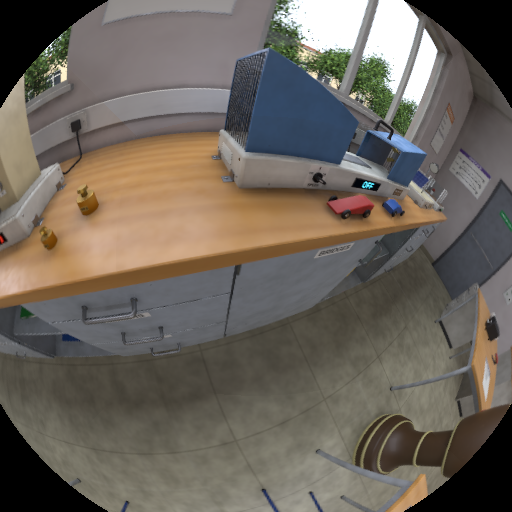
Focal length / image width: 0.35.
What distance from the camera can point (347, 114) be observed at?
0.285 m

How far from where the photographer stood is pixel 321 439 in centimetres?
62.6

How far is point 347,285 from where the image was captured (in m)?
1.283

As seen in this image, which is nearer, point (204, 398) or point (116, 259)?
point (116, 259)

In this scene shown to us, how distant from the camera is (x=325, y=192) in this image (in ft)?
1.463

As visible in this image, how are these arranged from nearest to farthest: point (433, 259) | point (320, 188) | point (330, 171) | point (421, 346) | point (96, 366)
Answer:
point (330, 171) → point (320, 188) → point (96, 366) → point (421, 346) → point (433, 259)

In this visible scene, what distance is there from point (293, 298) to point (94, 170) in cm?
87.6

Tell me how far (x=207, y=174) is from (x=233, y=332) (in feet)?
2.461

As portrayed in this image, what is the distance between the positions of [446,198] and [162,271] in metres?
3.749

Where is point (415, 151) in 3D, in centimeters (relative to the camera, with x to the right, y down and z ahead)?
(69.3, -45.4, 45.2)

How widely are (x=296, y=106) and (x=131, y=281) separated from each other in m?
0.422

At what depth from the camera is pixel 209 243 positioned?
0.838 feet

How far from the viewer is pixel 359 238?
15.72 inches

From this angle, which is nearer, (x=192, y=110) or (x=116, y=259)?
(x=116, y=259)

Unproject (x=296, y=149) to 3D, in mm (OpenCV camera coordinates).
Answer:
(90, -237, 341)

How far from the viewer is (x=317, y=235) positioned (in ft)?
1.042

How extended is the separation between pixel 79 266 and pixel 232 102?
48.4 centimetres

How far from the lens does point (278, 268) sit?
432 mm

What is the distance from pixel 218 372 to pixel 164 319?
2.081 ft

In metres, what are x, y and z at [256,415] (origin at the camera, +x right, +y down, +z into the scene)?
(0.003, 0.898, 0.718)

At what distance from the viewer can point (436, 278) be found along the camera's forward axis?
190.1 cm

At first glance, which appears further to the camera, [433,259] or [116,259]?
[433,259]

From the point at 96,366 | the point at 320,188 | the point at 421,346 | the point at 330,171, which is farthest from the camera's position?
the point at 421,346
